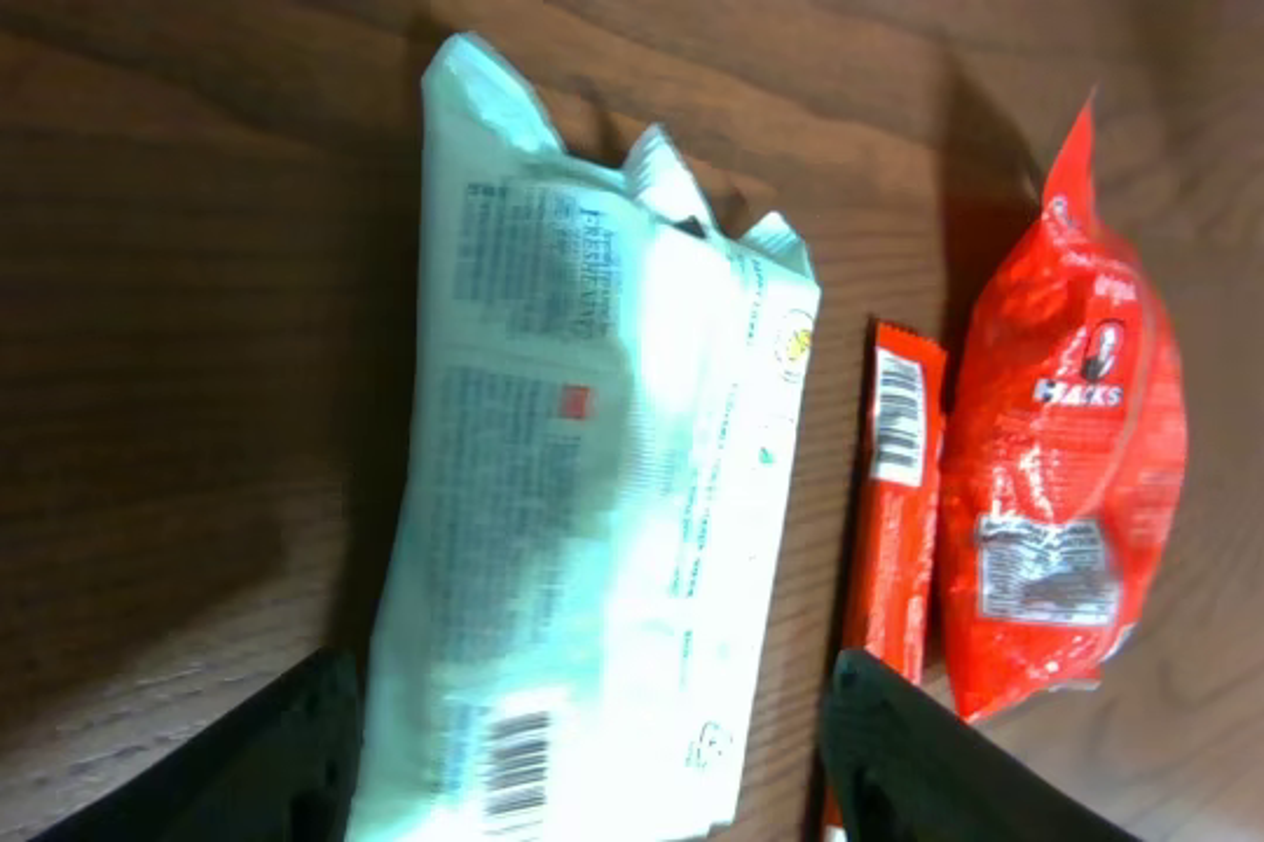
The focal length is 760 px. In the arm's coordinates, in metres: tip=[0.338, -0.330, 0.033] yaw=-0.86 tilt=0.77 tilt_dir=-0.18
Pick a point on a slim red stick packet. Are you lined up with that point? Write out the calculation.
Slim red stick packet: pixel (904, 419)
Going straight down, the gripper lands at: (504, 655)
Error right in the image ≈ 0.121 m
Error up in the image ≈ 0.035 m
Image right, in the arm's axes = (cos(yaw), sin(yaw)) = (cos(-0.86), sin(-0.86)) = (0.652, -0.758)
Image up, in the arm's axes = (-sin(yaw), cos(yaw)) = (0.758, 0.652)
Move = error right · image right + error up · image up = 0.121 · (0.652, -0.758) + 0.035 · (0.758, 0.652) = (0.105, -0.069) m
New position = tip + move = (0.338, -0.330) + (0.105, -0.069) = (0.443, -0.399) m
Length of the move = √(0.105² + (-0.069)²) = 0.126 m
Lined up (within 0.02 m)? 0.126 ≥ 0.02, so no
